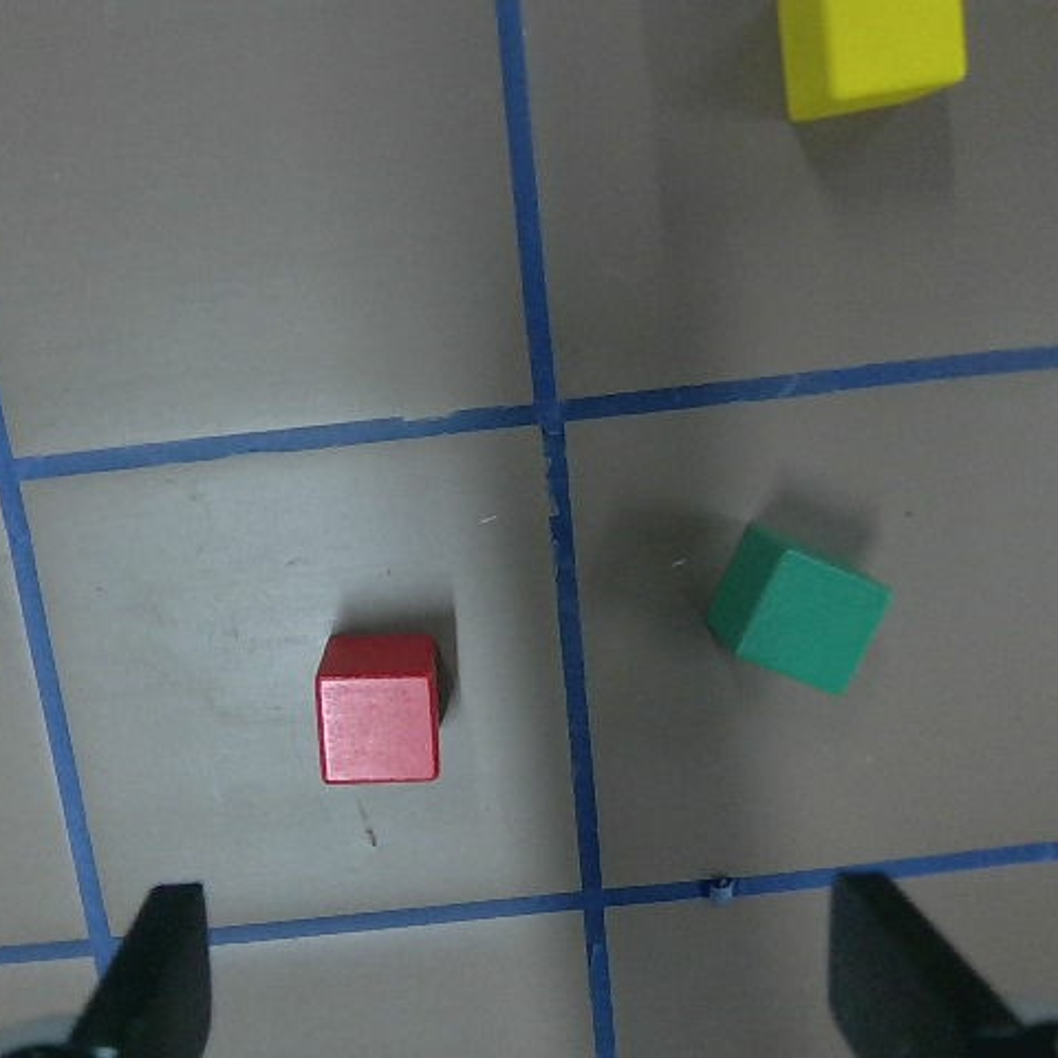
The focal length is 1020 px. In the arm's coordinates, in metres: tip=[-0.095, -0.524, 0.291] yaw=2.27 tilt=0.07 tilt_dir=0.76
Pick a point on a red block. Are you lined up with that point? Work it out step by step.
Red block: pixel (378, 688)
Where the gripper would land: (460, 537)
Error right in the image: about -0.036 m
Error up in the image: about -0.052 m
Image right, in the arm's axes = (cos(yaw), sin(yaw)) = (cos(2.27), sin(2.27)) = (-0.644, 0.765)
Image up, in the arm's axes = (-sin(yaw), cos(yaw)) = (-0.765, -0.644)
Move = error right * image right + error up * image up = -0.036 * (-0.644, 0.765) + (-0.052) * (-0.765, -0.644) = (0.063, 0.006) m
Target = tip + move = (-0.095, -0.524) + (0.063, 0.006) = (-0.032, -0.518) m
Length of the move = sqrt(0.063^2 + 0.006^2) = 0.063 m
Lined up (within 0.02 m)? 0.063 >= 0.02, so no
